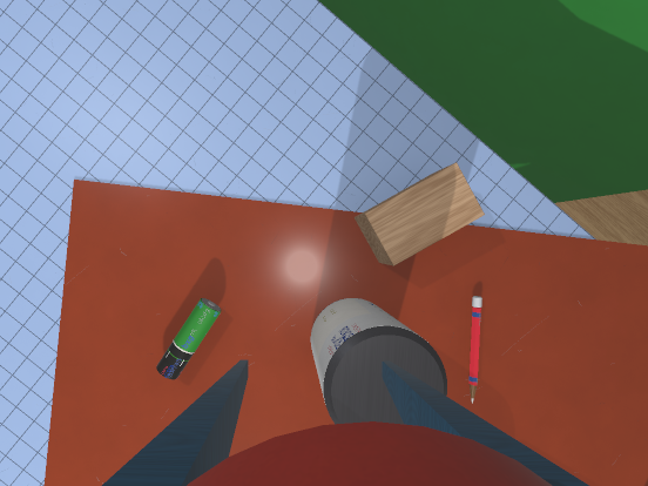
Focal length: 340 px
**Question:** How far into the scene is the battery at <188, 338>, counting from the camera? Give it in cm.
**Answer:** Looks like 27.3 centimetres.

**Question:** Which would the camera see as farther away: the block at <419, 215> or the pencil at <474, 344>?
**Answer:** I'd go with the pencil.

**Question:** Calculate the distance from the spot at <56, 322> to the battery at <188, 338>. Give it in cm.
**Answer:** It comes to 12.6 centimetres.

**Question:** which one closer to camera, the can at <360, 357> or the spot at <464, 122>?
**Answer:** Closer: the can at <360, 357>

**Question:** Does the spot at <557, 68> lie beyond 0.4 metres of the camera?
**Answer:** yes

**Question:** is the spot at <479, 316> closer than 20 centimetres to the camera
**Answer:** no

